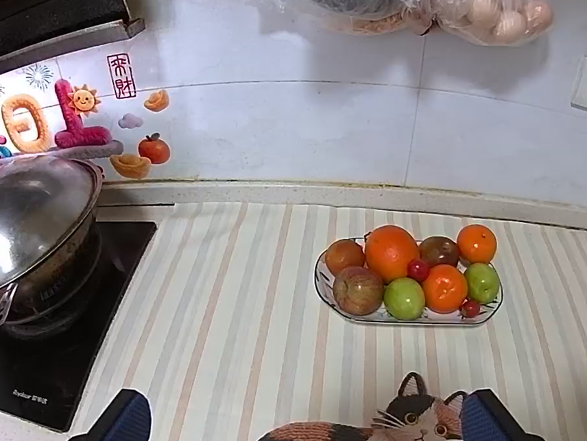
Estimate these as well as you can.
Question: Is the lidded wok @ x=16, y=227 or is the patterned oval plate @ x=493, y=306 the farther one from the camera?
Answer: Out of the lidded wok @ x=16, y=227 and the patterned oval plate @ x=493, y=306, the one further from the camera is the patterned oval plate.

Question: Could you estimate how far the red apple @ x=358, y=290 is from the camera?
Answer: Relative to the camera, the red apple @ x=358, y=290 sits at a depth of 49.1 cm.

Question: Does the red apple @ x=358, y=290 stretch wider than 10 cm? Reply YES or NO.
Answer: NO

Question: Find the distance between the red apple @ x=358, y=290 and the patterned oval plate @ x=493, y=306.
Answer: A straight line from the red apple @ x=358, y=290 to the patterned oval plate @ x=493, y=306 would be 20.2 cm long.

